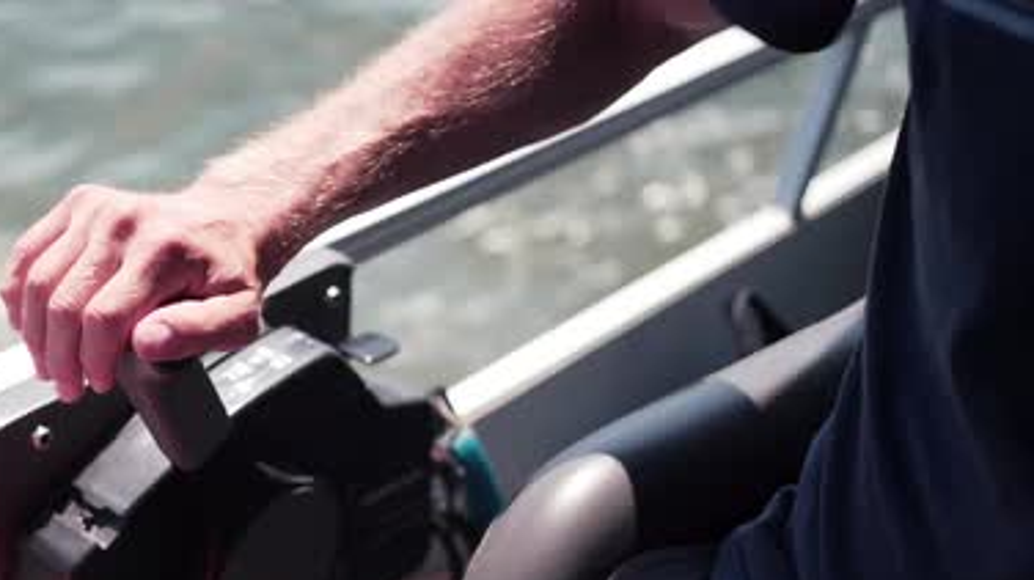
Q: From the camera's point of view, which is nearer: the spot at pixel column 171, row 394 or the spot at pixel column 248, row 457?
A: Closer: the spot at pixel column 171, row 394
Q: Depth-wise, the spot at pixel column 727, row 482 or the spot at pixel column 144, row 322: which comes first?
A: The spot at pixel column 144, row 322 is closer.
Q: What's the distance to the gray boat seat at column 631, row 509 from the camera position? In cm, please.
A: It's about 106.4 centimeters away.
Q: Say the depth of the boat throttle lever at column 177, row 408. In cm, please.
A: Approximately 95.8 centimeters.
